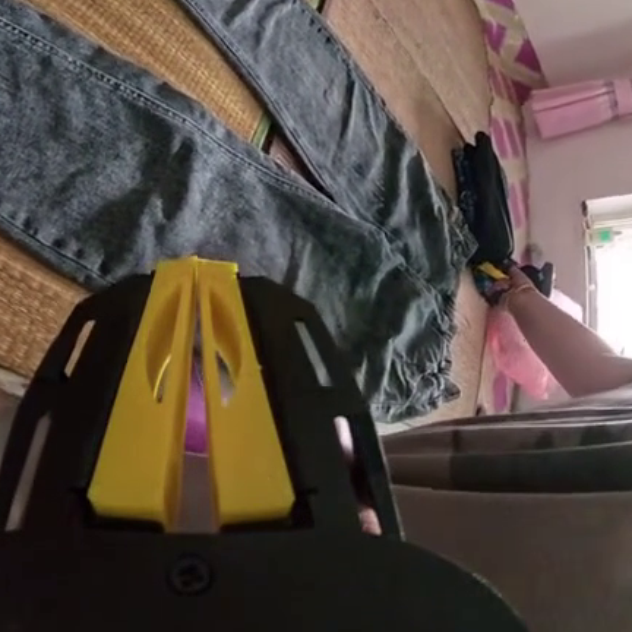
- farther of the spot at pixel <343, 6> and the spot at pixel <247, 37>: the spot at pixel <343, 6>
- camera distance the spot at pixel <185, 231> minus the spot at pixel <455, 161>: -63.1 centimetres
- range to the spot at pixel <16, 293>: 24.9 centimetres
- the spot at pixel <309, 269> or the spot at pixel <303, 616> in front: the spot at pixel <303, 616>
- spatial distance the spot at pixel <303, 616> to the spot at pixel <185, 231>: 36.7 centimetres
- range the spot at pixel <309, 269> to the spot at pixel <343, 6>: 53.0 centimetres
